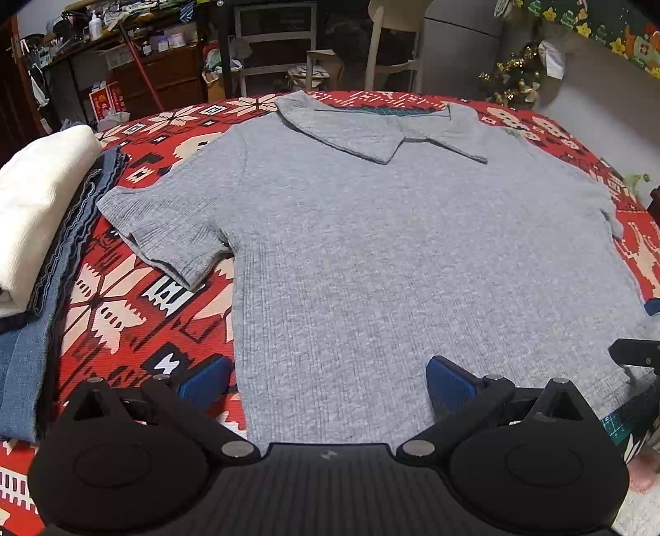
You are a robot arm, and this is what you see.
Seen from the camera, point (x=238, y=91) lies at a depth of 57 in.
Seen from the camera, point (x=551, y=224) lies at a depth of 9 in.
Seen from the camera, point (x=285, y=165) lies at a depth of 10 in.
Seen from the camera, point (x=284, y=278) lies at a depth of 7 in.
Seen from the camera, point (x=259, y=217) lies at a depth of 8 in.
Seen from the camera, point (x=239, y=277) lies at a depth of 7 in.
